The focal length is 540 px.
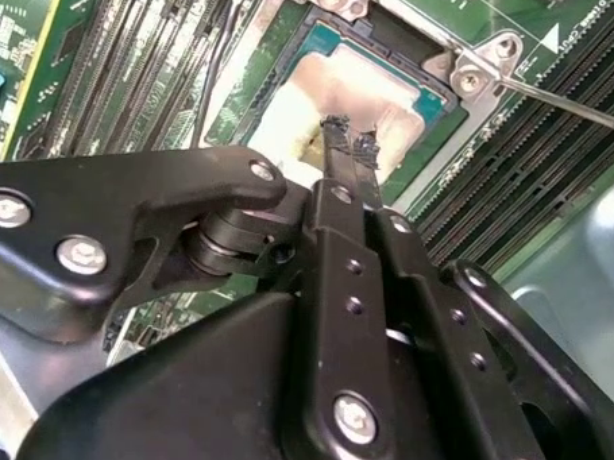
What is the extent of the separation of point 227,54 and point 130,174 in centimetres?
7.4

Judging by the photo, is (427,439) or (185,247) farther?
(185,247)

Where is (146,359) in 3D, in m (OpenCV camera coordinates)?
(-0.019, 0.016, 0.065)

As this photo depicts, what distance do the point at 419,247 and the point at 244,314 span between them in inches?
2.19

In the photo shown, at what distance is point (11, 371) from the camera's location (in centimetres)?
6.1

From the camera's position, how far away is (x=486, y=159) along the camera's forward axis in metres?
0.170

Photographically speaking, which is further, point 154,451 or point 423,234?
point 423,234

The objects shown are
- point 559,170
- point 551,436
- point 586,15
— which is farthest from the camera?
point 559,170

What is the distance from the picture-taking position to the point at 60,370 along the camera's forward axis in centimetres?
6.5

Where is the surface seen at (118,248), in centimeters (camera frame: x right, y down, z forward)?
(-2.6, 0.3, 7.3)

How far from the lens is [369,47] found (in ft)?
0.483

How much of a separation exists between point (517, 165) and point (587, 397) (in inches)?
3.47

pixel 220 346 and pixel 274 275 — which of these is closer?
pixel 220 346

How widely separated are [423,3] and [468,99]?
0.100ft

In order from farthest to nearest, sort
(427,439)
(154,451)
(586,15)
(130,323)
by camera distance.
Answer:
1. (130,323)
2. (586,15)
3. (427,439)
4. (154,451)

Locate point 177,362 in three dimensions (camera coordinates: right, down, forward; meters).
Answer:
(-0.016, 0.016, 0.066)

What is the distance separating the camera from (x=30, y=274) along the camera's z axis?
0.063 meters

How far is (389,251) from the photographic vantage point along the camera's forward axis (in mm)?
113

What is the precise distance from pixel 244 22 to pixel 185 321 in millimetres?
125

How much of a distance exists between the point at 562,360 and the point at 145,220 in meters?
0.082

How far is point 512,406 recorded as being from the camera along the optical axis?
3.19 inches

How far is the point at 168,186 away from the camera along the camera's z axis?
9.1 cm

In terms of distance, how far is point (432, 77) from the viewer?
153 millimetres
